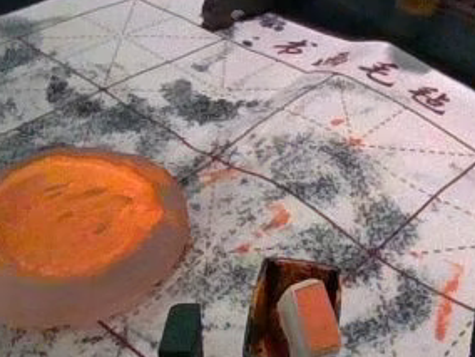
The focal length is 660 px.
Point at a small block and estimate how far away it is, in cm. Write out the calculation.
Position in the image: (313, 319)
Edge pixels: (282, 331), (335, 315)
Apparent span = √((335 - 282)² + (331 - 315)²) = 55 px
Physical span ≈ 1.5 cm
Depth = focal length · physical span / apparent span = 660 · 1.5 / 55 = 18.0 cm
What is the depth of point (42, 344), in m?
0.24
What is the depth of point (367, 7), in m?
0.49
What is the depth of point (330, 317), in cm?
17.6
